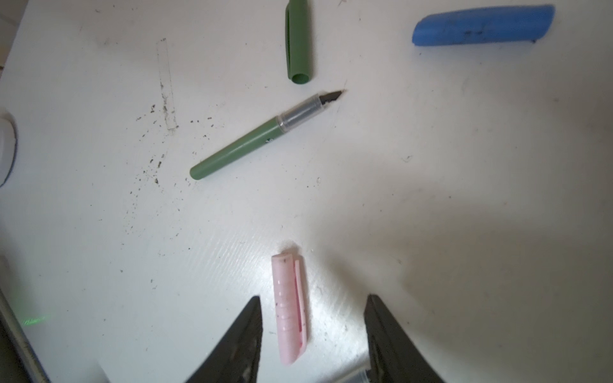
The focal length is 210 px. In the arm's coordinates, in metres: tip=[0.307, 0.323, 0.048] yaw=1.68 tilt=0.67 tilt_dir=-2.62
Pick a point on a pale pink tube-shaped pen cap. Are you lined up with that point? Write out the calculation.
Pale pink tube-shaped pen cap: pixel (286, 266)
Where the gripper would land if it went straight down: (330, 284)
Gap right in the picture ~ -0.027 m
Gap up in the picture ~ 0.009 m
Picture right, in the arm's axes = (cos(yaw), sin(yaw)) = (cos(1.68), sin(1.68)) = (-0.109, 0.994)
Picture up, in the arm's axes = (-sin(yaw), cos(yaw)) = (-0.994, -0.109)
Move = gap right * picture right + gap up * picture up = -0.027 * (-0.109, 0.994) + 0.009 * (-0.994, -0.109) = (-0.006, -0.028) m
Target = tip + move = (0.307, 0.323) + (-0.006, -0.028) = (0.301, 0.295) m
Distance to move = sqrt((-0.006)**2 + (-0.028)**2) = 0.029 m
Lined up (within 0.02 m)? 0.029 >= 0.02, so no
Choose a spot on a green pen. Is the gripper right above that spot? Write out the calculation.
Green pen: pixel (290, 118)
Where the gripper would land if it went straight down: (330, 284)
Gap right in the picture ~ -0.021 m
Gap up in the picture ~ 0.096 m
Picture right, in the arm's axes = (cos(yaw), sin(yaw)) = (cos(1.68), sin(1.68)) = (-0.109, 0.994)
Picture up, in the arm's axes = (-sin(yaw), cos(yaw)) = (-0.994, -0.109)
Move = gap right * picture right + gap up * picture up = -0.021 * (-0.109, 0.994) + 0.096 * (-0.994, -0.109) = (-0.093, -0.031) m
Target = tip + move = (0.307, 0.323) + (-0.093, -0.031) = (0.214, 0.292) m
Distance to move = sqrt((-0.093)**2 + (-0.031)**2) = 0.098 m
Lined up (within 0.02 m)? 0.098 >= 0.02, so no
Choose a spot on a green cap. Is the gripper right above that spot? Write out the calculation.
Green cap: pixel (298, 26)
Where the gripper would land if it went straight down: (330, 284)
Gap right in the picture ~ -0.013 m
Gap up in the picture ~ 0.152 m
Picture right, in the arm's axes = (cos(yaw), sin(yaw)) = (cos(1.68), sin(1.68)) = (-0.109, 0.994)
Picture up, in the arm's axes = (-sin(yaw), cos(yaw)) = (-0.994, -0.109)
Move = gap right * picture right + gap up * picture up = -0.013 * (-0.109, 0.994) + 0.152 * (-0.994, -0.109) = (-0.150, -0.029) m
Target = tip + move = (0.307, 0.323) + (-0.150, -0.029) = (0.157, 0.294) m
Distance to move = sqrt((-0.150)**2 + (-0.029)**2) = 0.153 m
Lined up (within 0.02 m)? 0.153 >= 0.02, so no
